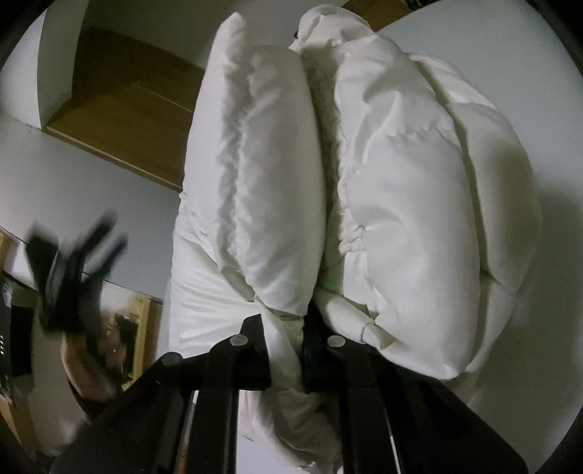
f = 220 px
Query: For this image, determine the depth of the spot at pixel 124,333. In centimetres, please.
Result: Depth: 82.0 centimetres.
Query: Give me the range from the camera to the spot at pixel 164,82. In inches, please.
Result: The camera is 42.6 inches from the spot at pixel 164,82.
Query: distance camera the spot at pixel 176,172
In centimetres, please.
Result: It's about 103.4 centimetres away.
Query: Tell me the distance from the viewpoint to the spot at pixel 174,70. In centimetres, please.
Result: Its depth is about 115.7 centimetres.
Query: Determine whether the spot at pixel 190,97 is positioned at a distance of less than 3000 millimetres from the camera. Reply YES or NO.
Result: YES
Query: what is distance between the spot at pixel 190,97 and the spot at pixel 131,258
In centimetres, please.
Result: It comes to 114.4 centimetres.
